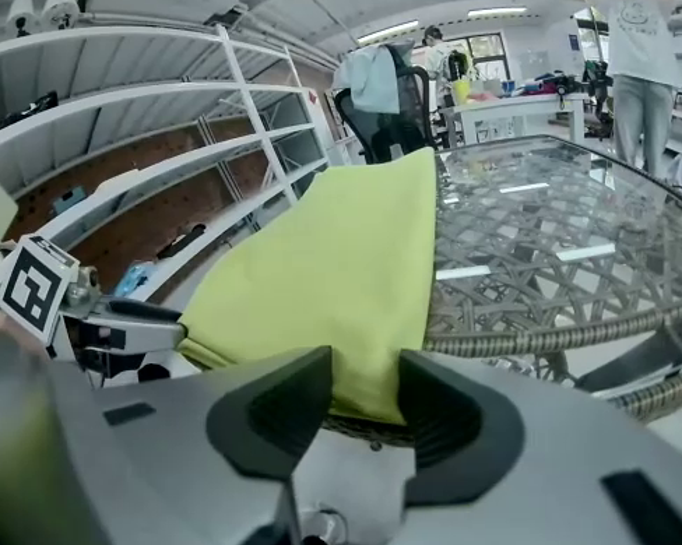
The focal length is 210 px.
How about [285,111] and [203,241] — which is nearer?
[203,241]

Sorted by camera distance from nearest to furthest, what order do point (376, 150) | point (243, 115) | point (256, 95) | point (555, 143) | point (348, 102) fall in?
1. point (555, 143)
2. point (348, 102)
3. point (376, 150)
4. point (256, 95)
5. point (243, 115)

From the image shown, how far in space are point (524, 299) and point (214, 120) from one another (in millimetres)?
2466

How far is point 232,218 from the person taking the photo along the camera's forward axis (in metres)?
1.202

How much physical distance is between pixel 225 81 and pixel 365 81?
76.15 inches

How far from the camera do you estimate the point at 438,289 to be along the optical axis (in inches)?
6.21

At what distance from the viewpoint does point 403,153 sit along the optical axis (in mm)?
1013

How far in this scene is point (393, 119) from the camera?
0.944 meters

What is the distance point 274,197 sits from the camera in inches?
90.79

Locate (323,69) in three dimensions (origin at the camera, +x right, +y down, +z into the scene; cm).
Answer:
(-54.7, -453.3, 354.3)

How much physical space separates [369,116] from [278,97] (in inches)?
61.26

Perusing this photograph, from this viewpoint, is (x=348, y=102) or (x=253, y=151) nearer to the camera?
(x=348, y=102)

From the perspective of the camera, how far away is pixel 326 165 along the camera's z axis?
2.362 meters

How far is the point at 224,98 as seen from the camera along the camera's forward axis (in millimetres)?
1233

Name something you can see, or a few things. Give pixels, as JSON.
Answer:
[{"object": "hem", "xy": [340, 269]}]

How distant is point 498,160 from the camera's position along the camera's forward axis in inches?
12.22

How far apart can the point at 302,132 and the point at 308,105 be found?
318 mm

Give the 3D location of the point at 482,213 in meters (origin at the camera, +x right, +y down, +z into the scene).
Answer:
(0.166, -0.068, 0.208)
